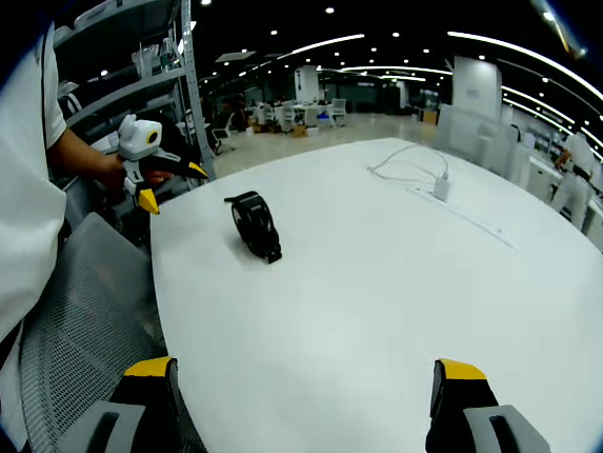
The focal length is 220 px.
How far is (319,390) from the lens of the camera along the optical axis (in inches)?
6.56

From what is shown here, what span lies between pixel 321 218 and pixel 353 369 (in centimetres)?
26.9

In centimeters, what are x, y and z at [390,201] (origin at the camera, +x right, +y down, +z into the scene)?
(19.0, -5.6, 44.8)

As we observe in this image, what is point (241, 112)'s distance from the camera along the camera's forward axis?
4.673m

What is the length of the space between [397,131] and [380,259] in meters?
4.240

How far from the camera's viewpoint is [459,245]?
31.9 centimetres

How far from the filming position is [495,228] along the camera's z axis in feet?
1.175

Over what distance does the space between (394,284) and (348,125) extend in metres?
4.588

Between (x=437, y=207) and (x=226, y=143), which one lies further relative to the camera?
(x=226, y=143)

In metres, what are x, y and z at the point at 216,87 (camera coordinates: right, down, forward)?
(-2.057, -3.429, 4.389)

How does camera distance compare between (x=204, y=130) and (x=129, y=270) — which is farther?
(x=204, y=130)

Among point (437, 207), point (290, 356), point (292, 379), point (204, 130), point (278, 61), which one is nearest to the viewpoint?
point (292, 379)

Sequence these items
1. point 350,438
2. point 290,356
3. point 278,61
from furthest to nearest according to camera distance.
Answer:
point 278,61 → point 290,356 → point 350,438

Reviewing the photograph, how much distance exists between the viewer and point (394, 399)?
0.148 meters

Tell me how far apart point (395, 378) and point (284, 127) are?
445.0cm

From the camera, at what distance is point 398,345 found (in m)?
0.197

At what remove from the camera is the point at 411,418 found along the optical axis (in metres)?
0.127

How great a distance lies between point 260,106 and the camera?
4341mm

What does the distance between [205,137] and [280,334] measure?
104.1cm

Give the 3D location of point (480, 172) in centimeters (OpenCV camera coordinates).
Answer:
(70.1, -23.9, 65.4)

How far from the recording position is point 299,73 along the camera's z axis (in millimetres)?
4443

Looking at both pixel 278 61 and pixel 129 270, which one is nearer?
pixel 129 270

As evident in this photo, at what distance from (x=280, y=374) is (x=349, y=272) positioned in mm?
162
